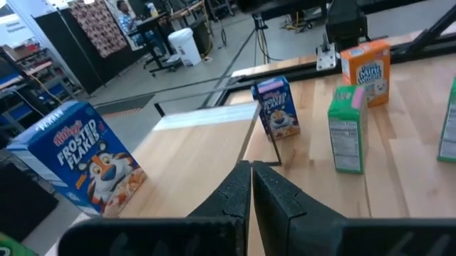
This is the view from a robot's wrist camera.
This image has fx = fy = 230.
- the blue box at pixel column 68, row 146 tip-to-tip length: 12.5 cm
